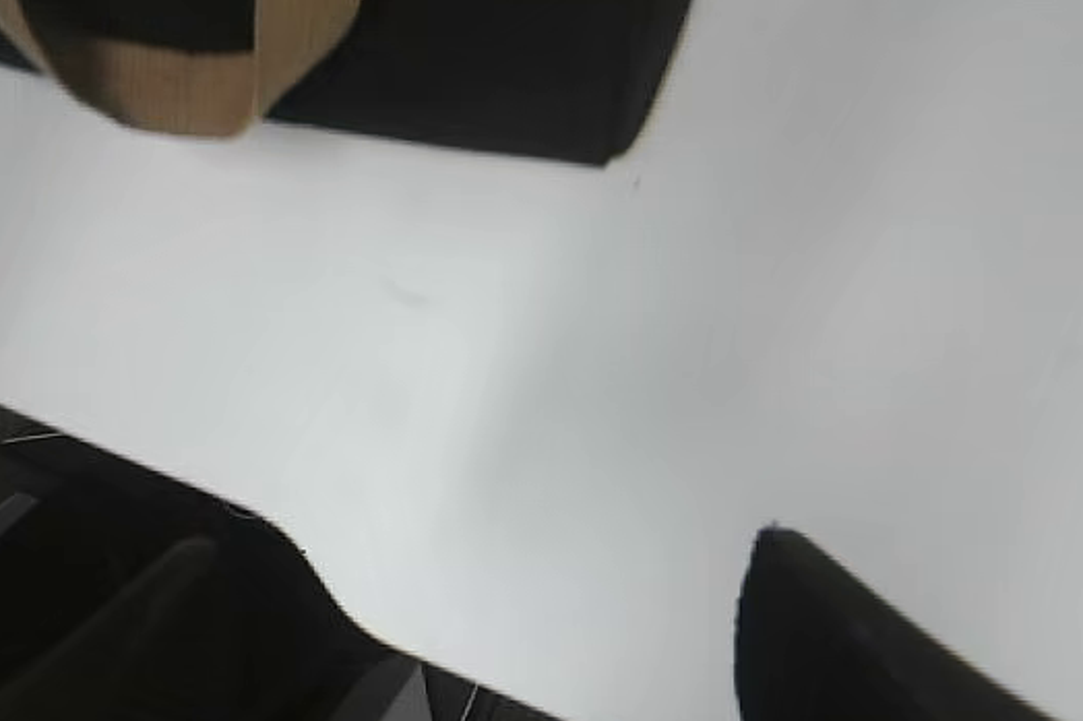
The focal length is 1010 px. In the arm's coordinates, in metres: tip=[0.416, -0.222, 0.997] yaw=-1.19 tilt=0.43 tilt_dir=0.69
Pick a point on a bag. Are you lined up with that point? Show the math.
Bag: pixel (215, 32)
Where the gripper would land: (564, 475)
Offset right in the image: about -0.090 m
Offset up in the image: about 0.123 m
Image right, in the arm's axes = (cos(yaw), sin(yaw)) = (cos(-1.19), sin(-1.19)) = (0.372, -0.928)
Image up, in the arm's axes = (-sin(yaw), cos(yaw)) = (0.928, 0.372)
Move = offset right * image right + offset up * image up = -0.090 * (0.372, -0.928) + 0.123 * (0.928, 0.372) = (0.081, 0.129) m
Target = tip + move = (0.416, -0.222) + (0.081, 0.129) = (0.497, -0.093) m
Length of the move = sqrt(0.081^2 + 0.129^2) = 0.152 m
Lined up (within 0.02 m)? 0.152 >= 0.02, so no
